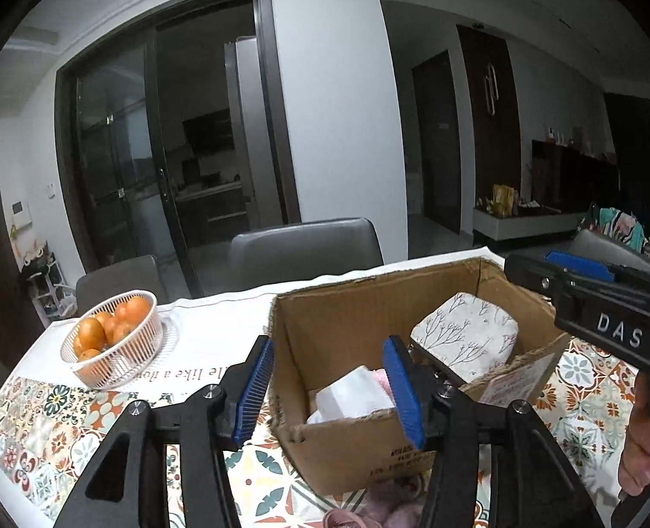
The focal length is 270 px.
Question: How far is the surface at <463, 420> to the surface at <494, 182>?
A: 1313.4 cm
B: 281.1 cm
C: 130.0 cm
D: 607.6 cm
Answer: B

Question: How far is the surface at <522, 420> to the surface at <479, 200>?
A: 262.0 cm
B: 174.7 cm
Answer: A

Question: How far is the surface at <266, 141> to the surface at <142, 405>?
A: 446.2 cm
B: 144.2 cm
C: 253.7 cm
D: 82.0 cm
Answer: B

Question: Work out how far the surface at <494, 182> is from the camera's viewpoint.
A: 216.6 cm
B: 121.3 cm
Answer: A

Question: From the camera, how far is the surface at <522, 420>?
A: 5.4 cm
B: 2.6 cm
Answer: A

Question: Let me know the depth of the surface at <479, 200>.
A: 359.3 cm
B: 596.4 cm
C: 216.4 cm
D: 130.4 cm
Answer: C

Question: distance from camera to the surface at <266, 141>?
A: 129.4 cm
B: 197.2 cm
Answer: A

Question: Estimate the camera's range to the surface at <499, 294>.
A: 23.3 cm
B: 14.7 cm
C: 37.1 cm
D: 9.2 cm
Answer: A

